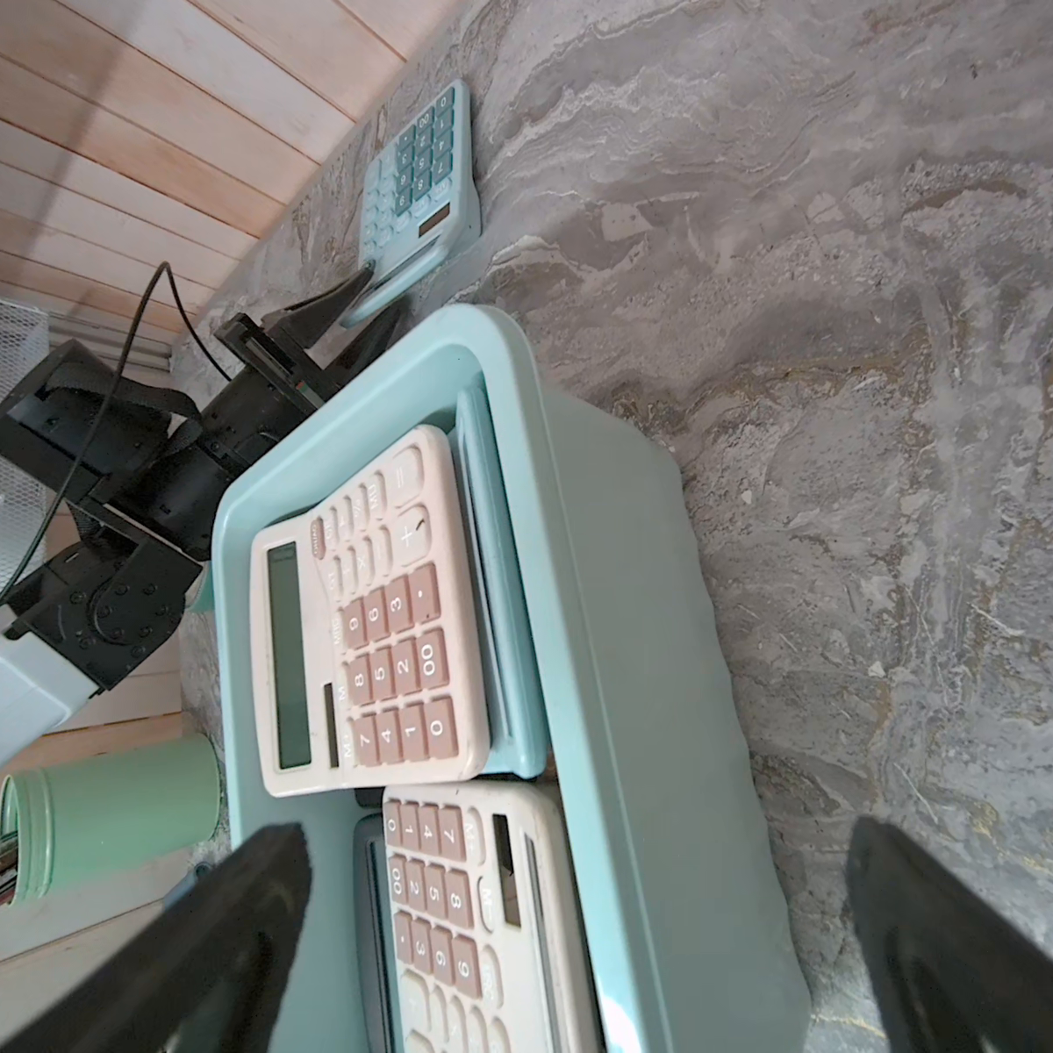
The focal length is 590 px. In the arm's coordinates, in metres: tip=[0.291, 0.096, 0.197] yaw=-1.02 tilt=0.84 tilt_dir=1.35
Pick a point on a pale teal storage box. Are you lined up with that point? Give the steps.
Pale teal storage box: at (683, 905)
Spot straight below the gripper: (874, 686)
Offset right in the picture: about -0.029 m
Offset up in the picture: about -0.048 m
Picture right, in the arm's axes = (cos(yaw), sin(yaw)) = (cos(-1.02), sin(-1.02)) = (0.523, -0.852)
Picture up, in the arm's axes = (-sin(yaw), cos(yaw)) = (0.852, 0.523)
Move = offset right * picture right + offset up * picture up = -0.029 * (0.523, -0.852) + (-0.048) * (0.852, 0.523) = (-0.056, 0.000) m
New position = tip + move = (0.291, 0.096) + (-0.056, 0.000) = (0.235, 0.096) m
Distance to move = sqrt((-0.056)^2 + 0.000^2) = 0.056 m
Lined up (within 0.02 m)? 0.056 >= 0.02, so no
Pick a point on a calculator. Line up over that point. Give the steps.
Calculator: at (419, 221)
Spot straight below the gripper: (874, 686)
Offset right in the picture: about -0.273 m
Offset up in the picture: about 0.266 m
Picture right, in the arm's axes = (cos(yaw), sin(yaw)) = (cos(-1.02), sin(-1.02)) = (0.523, -0.852)
Picture up, in the arm's axes = (-sin(yaw), cos(yaw)) = (0.852, 0.523)
Move = offset right * picture right + offset up * picture up = -0.273 * (0.523, -0.852) + 0.266 * (0.852, 0.523) = (0.084, 0.372) m
New position = tip + move = (0.291, 0.096) + (0.084, 0.372) = (0.375, 0.468) m
Distance to move = sqrt(0.084^2 + 0.372^2) = 0.381 m
Lined up to begin with (within 0.02 m)? 0.381 >= 0.02, so no
